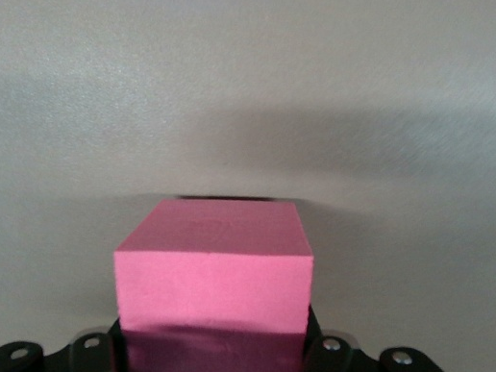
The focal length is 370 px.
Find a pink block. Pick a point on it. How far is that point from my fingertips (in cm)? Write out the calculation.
Where the fingertips would meet: at (221, 319), depth ≈ 16.4 cm
Pink block: at (215, 273), depth ≈ 11.0 cm
Ahead = object depth - fingertip depth = 11.0 - 16.4 = -5.4 cm
Right of the fingertips ≈ 0.2 cm
Down from the fingertips ≈ -3.4 cm
Distance = sqrt(ahead^2 + right^2 + down^2) = sqrt((-5.4)^2 + 0.2^2 + (-3.4)^2) = 6.4 cm
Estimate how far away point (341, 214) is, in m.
0.18
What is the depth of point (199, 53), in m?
0.17
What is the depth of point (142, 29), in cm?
16.9
